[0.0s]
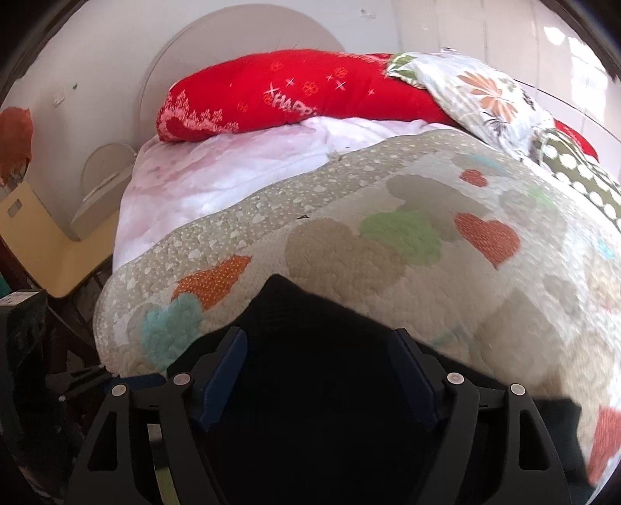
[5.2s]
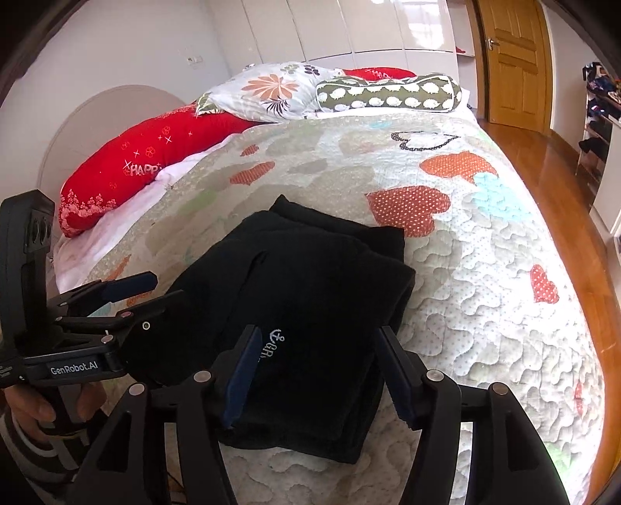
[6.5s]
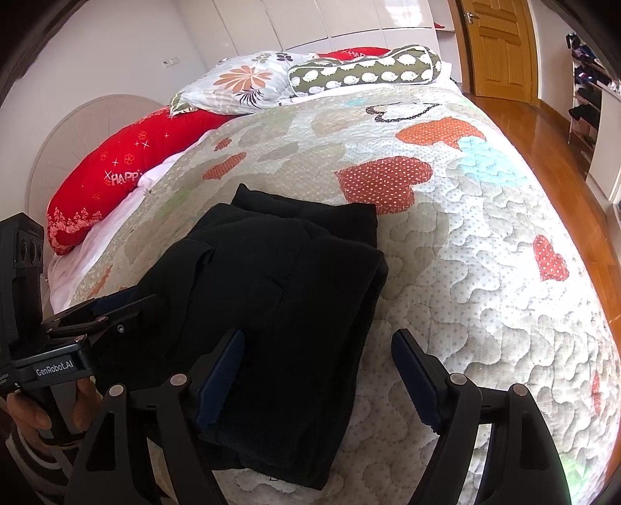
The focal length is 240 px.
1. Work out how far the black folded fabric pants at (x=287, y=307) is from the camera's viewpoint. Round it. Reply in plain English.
Its depth is about 12 cm.
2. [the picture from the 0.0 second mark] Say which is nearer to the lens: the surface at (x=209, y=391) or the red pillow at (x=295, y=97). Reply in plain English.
Closer: the surface at (x=209, y=391)
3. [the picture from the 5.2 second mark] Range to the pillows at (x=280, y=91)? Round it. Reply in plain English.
The depth is 63 cm.
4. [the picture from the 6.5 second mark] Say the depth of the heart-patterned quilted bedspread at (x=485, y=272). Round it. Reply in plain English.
I'd say 13 cm.
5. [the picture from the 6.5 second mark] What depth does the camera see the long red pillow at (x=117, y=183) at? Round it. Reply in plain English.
The depth is 60 cm.
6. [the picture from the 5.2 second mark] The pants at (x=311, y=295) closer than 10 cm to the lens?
no
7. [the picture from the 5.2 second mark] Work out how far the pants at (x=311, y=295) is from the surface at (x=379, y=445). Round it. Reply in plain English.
About 11 cm.
